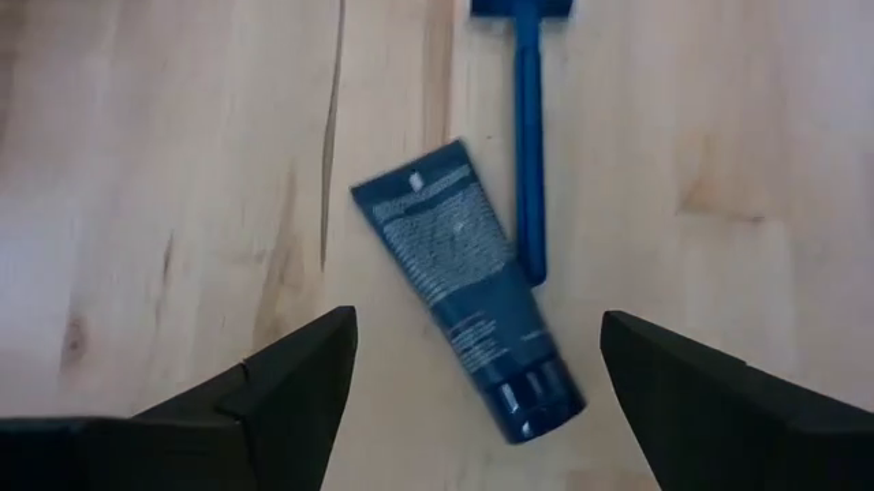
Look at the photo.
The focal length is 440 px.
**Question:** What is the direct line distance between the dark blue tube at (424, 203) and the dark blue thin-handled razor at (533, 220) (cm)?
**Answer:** approx. 4.0 cm

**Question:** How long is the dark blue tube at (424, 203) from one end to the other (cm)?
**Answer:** approx. 10.5 cm

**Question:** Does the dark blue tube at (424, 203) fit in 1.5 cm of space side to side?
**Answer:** no

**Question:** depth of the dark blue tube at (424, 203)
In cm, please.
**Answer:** approx. 16.5 cm

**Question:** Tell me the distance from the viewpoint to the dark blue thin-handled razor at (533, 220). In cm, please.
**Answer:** approx. 16.0 cm

